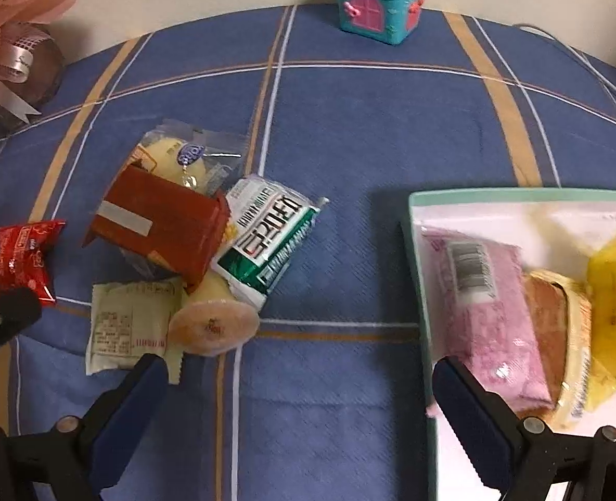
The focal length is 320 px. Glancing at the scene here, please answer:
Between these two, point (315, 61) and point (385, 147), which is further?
point (315, 61)

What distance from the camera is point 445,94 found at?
9.29 inches

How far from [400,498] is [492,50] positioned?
0.420 m

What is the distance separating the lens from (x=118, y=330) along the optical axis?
164 mm

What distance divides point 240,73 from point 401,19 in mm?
166

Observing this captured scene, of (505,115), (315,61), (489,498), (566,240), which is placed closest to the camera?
(489,498)

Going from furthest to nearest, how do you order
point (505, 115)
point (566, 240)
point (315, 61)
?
point (315, 61) → point (505, 115) → point (566, 240)

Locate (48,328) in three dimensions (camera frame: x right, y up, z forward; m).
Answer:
(-0.202, -0.059, 0.183)

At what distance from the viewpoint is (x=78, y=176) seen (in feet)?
0.788

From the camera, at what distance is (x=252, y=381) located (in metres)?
0.165

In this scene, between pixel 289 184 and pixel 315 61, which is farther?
pixel 315 61

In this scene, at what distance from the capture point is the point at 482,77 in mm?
244

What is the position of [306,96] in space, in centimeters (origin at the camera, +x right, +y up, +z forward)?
(-0.1, 12.7, 24.3)

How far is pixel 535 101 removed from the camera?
0.231 meters

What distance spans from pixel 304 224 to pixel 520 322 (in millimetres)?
122

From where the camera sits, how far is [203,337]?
0.510ft

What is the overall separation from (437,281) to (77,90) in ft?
1.535

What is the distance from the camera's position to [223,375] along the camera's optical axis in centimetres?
16.7

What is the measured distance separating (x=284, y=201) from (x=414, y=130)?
0.121 m

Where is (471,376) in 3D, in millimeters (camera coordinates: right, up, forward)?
(51, -38, 84)

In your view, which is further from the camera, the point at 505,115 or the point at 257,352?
the point at 505,115

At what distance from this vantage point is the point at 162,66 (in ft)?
0.955

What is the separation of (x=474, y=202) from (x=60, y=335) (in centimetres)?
30.1
